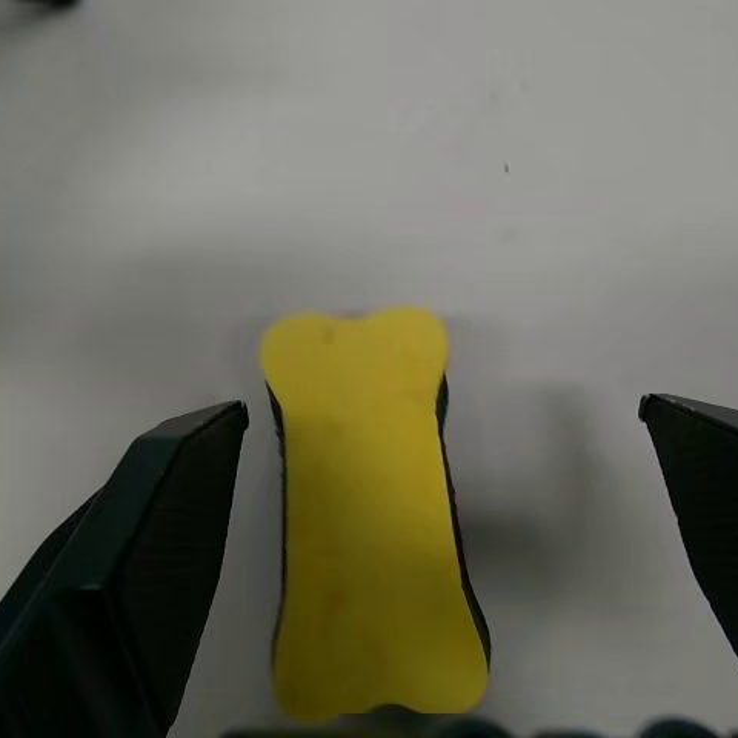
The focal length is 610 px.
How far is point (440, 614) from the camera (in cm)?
9.5
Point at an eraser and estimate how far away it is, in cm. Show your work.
Position in the image: (371, 509)
Edge pixels: (362, 316), (383, 705)
Size in pixels = √((383 - 362)² + (705 - 316)²) = 390 px
Actual size ≈ 6.8 cm
Depth = focal length · actual size / size in pixels = 610 · 6.8 / 390 = 10.6 cm
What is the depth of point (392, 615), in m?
0.095
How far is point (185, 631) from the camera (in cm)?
7.4
